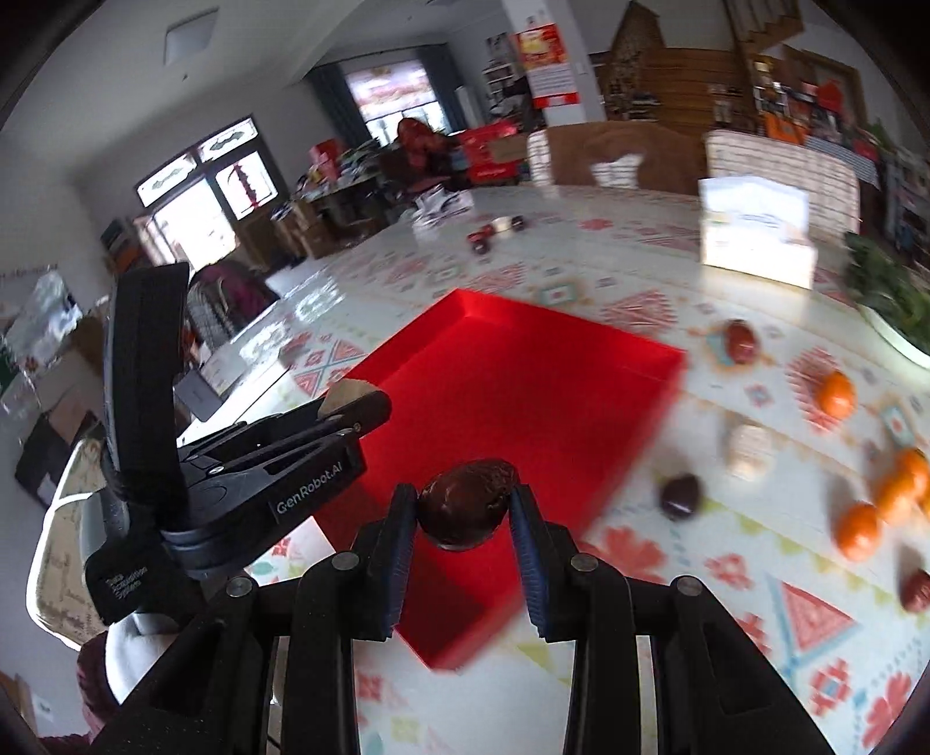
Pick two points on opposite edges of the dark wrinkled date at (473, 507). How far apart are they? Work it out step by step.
True size: about 2.6 cm
Opposite edges: (452, 467), (489, 538)
Size in pixels = sqrt((489 - 452)^2 + (538 - 467)^2) = 80 px
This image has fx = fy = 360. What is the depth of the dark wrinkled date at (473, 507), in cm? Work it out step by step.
Distance from the camera = focal length * true size / size in pixels = 360 * 2.6 / 80 = 11.7 cm
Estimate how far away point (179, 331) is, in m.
0.084
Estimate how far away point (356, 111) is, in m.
4.042
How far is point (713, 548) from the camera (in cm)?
14.5
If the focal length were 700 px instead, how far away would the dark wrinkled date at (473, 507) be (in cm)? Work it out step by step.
Distance from the camera = focal length * true size / size in pixels = 700 * 2.6 / 80 = 22.8 cm
